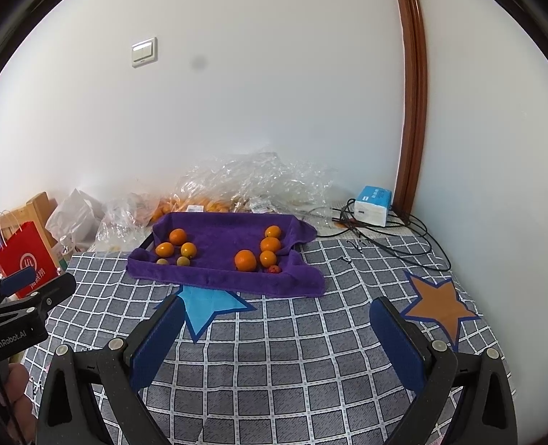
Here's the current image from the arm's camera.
the surface at (185, 401) camera depth: 18.8 centimetres
greater camera distance (the purple towel near (219, 237), the surface at (212, 138)): the surface at (212, 138)
the surface at (334, 380) camera distance: 21.4 centimetres
distance camera to the surface at (218, 330): 29.0 centimetres
distance from camera to the blue-white box near (372, 204): 51.7 centimetres
farther object (the surface at (239, 415) | the surface at (249, 289)): the surface at (249, 289)
the purple towel near (219, 237)–the surface at (212, 138) distance: 29.8 centimetres
estimated 3D distance, the surface at (185, 401) to the blue-white box near (372, 204): 55.0 centimetres
